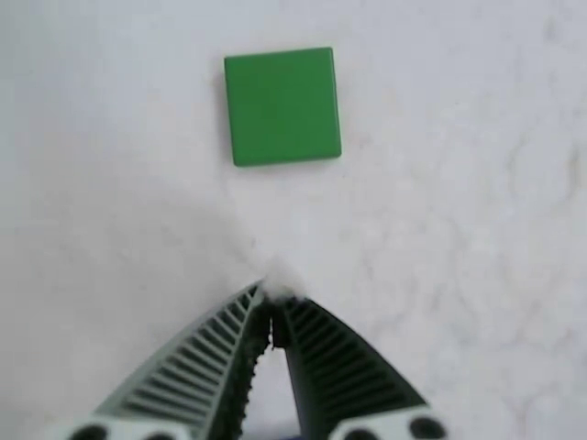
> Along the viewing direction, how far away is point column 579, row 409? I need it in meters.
0.140 meters, roughly.
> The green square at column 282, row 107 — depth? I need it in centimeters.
Roughly 13.2 centimeters.
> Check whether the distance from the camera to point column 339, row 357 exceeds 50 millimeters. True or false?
true
